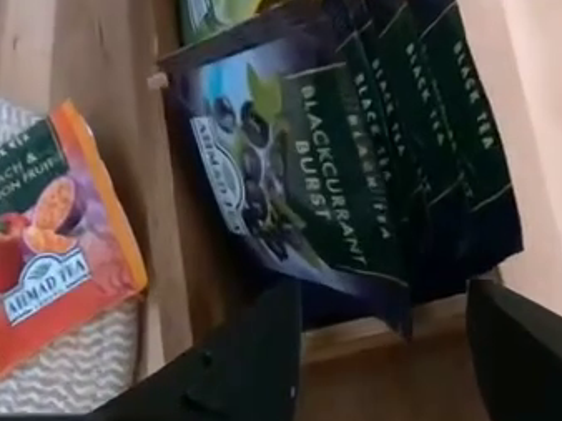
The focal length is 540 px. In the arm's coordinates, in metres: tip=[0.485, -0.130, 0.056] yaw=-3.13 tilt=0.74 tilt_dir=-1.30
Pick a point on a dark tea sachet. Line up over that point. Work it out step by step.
Dark tea sachet: pixel (401, 50)
Going straight down, the gripper lands at: (391, 299)
Gap right in the image: about 0.006 m
Gap up in the image: about 0.051 m
Image right, in the arm's axes = (cos(yaw), sin(yaw)) = (cos(-3.13), sin(-3.13)) = (-1.000, -0.012)
Image up, in the arm's axes = (-sin(yaw), cos(yaw)) = (0.012, -1.000)
Move = gap right * image right + gap up * image up = 0.006 * (-1.000, -0.012) + 0.051 * (0.012, -1.000) = (-0.005, -0.051) m
Goal = tip + move = (0.485, -0.130) + (-0.005, -0.051) = (0.480, -0.181) m
Distance to move = sqrt((-0.005)^2 + (-0.051)^2) = 0.051 m
Already lined up (within 0.02 m)? 0.051 >= 0.02, so no
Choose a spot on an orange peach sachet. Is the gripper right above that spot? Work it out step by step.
Orange peach sachet: pixel (27, 208)
Going straight down, the gripper lands at: (391, 299)
Gap right in the image: about -0.132 m
Gap up in the image: about 0.044 m
Image right, in the arm's axes = (cos(yaw), sin(yaw)) = (cos(-3.13), sin(-3.13)) = (-1.000, -0.012)
Image up, in the arm's axes = (-sin(yaw), cos(yaw)) = (0.012, -1.000)
Move = gap right * image right + gap up * image up = -0.132 * (-1.000, -0.012) + 0.044 * (0.012, -1.000) = (0.133, -0.042) m
Goal = tip + move = (0.485, -0.130) + (0.133, -0.042) = (0.618, -0.172) m
Distance to move = sqrt(0.133^2 + (-0.042)^2) = 0.139 m
Lined up (within 0.02 m)? 0.139 >= 0.02, so no
